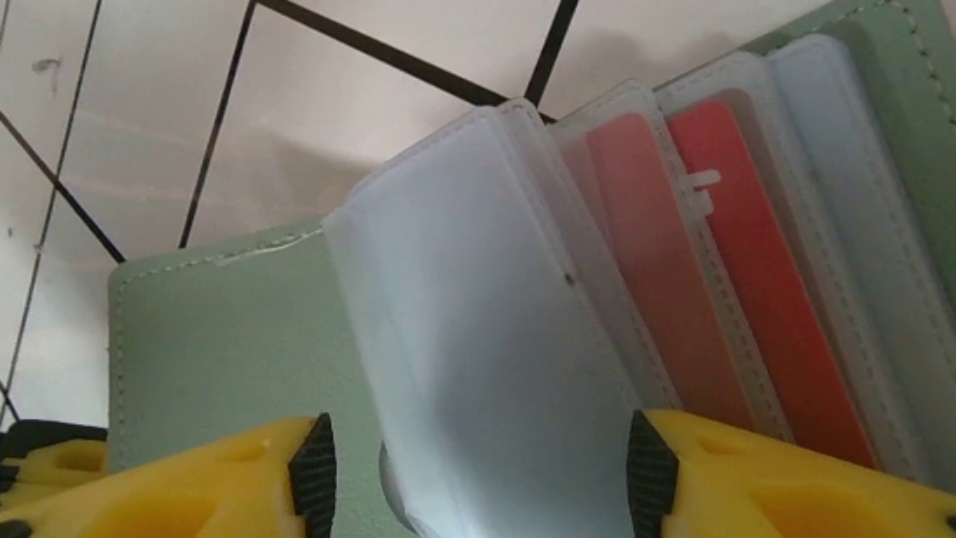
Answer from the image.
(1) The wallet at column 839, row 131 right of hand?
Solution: Yes.
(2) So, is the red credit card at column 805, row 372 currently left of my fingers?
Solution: No.
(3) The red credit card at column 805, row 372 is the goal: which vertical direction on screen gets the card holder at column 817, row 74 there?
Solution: Down.
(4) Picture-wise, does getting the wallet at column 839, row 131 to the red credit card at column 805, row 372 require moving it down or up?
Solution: Down.
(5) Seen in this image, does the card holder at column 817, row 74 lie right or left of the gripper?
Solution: Right.
